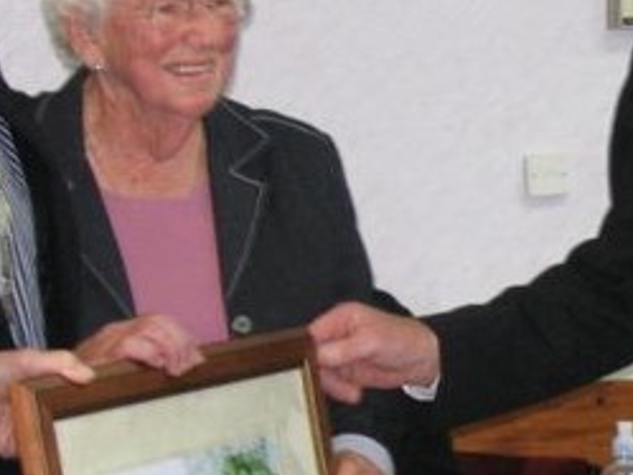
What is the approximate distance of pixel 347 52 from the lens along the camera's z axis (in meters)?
5.24

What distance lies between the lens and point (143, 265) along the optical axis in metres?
3.16

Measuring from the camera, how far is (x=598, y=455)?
214 inches

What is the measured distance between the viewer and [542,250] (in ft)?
17.9

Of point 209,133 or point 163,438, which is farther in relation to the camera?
point 209,133

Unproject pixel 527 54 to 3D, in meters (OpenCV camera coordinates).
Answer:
(0.52, -0.45, 5.39)

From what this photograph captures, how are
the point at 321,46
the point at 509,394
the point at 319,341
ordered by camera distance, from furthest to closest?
1. the point at 321,46
2. the point at 509,394
3. the point at 319,341

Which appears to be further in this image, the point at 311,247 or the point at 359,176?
the point at 359,176

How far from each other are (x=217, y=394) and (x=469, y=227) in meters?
2.72

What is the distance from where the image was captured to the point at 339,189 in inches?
129

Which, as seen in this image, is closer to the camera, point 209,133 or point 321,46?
point 209,133

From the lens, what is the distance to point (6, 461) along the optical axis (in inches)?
104

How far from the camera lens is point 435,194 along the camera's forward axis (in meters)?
5.36

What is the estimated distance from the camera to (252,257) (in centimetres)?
313

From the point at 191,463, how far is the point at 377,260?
267 centimetres

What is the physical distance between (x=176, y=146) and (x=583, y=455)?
2.46 m

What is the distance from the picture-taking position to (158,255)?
3170 millimetres

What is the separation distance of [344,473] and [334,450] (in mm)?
86

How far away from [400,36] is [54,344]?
2.52 meters

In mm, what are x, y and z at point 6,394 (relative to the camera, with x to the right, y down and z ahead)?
(-356, 181, 2526)

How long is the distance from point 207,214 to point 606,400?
2.43 metres

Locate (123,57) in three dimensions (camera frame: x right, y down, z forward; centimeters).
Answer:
(-28, -26, 320)

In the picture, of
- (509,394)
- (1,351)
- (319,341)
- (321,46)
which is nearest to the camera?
(1,351)
